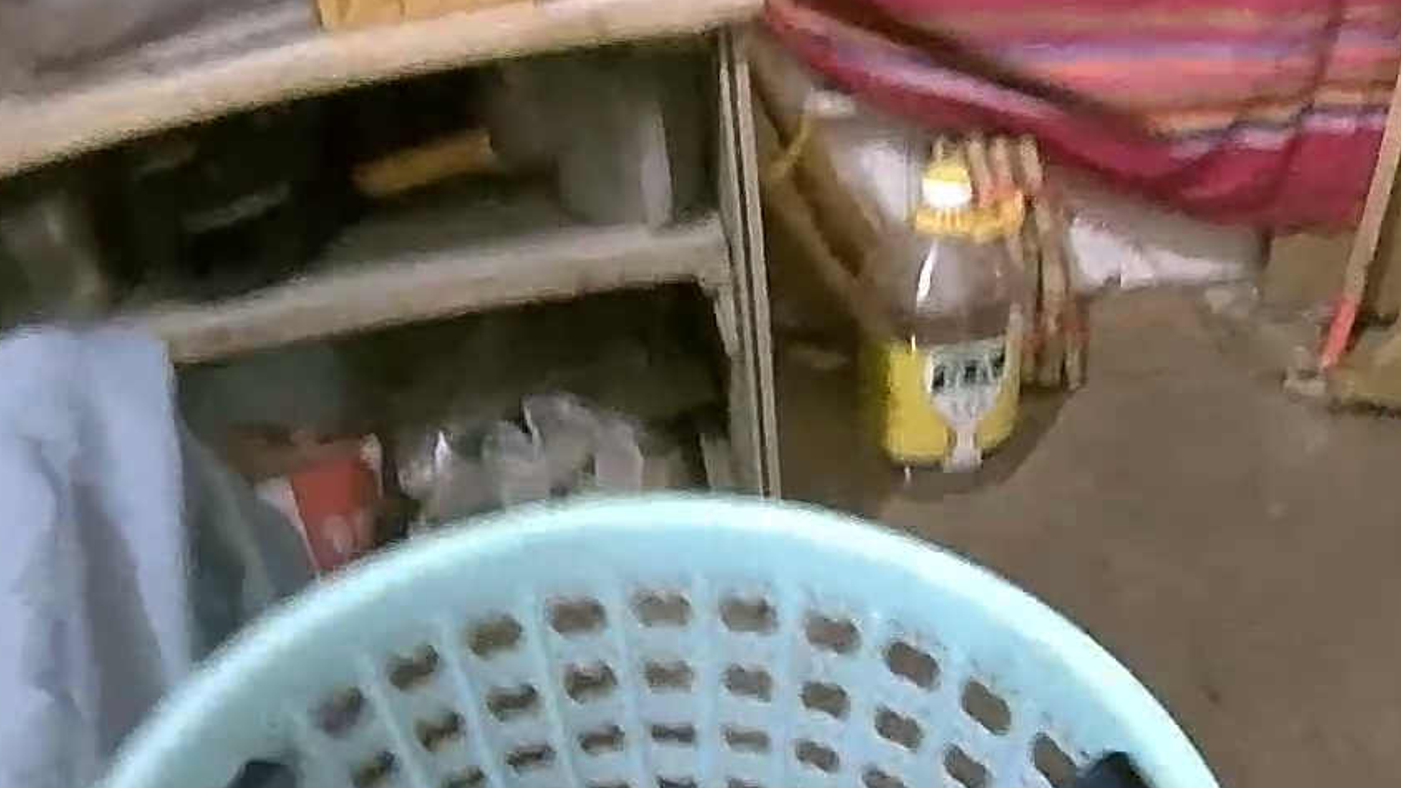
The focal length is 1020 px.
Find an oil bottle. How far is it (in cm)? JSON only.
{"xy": [949, 279], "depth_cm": 94.0}
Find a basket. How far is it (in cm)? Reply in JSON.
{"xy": [765, 750], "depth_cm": 30.0}
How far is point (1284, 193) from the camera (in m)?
1.168
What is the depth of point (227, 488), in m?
0.460
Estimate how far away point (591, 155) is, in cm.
75.5
